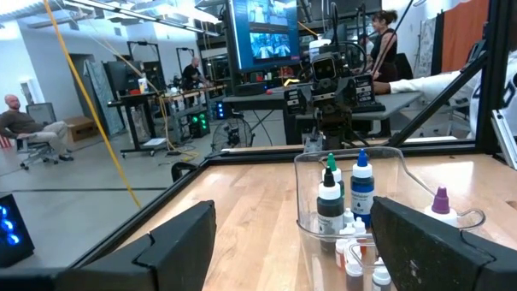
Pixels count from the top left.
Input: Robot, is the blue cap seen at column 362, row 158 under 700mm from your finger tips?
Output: Yes.
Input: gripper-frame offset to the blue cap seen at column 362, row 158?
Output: Right by 124mm; down by 78mm; forward by 263mm.
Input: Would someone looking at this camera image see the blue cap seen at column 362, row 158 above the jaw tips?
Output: Yes.
